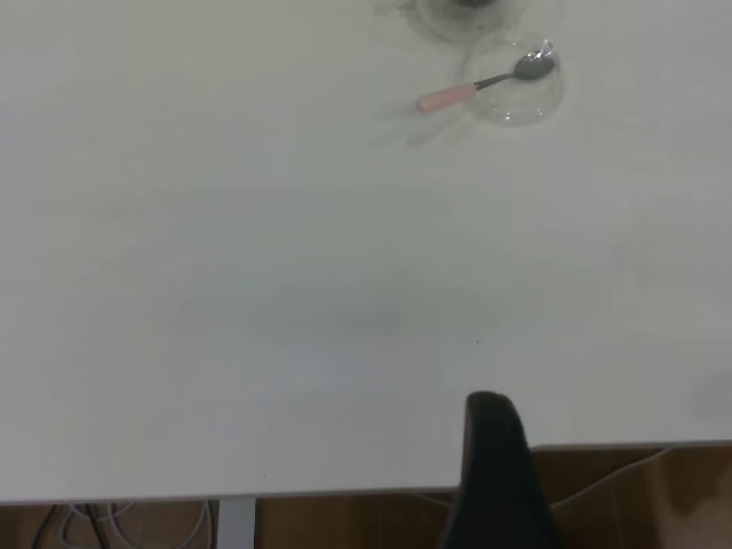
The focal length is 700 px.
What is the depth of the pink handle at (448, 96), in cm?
59.3
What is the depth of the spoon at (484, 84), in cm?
61.5
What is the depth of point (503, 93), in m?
0.581
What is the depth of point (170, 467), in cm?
45.3
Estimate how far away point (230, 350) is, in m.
0.485
